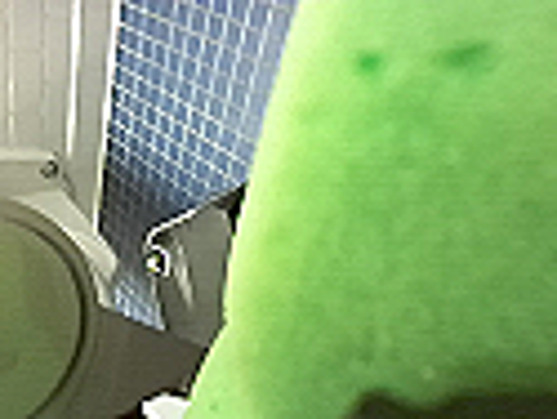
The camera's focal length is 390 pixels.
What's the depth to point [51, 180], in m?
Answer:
approximately 1.054 metres
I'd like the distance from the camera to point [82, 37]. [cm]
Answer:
approximately 96.3 centimetres
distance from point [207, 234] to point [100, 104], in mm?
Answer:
approximately 736 millimetres
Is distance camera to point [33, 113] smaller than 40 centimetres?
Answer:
no
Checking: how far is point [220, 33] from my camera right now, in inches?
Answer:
approximately 32.2 inches
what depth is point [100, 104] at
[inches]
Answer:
approximately 43.0 inches
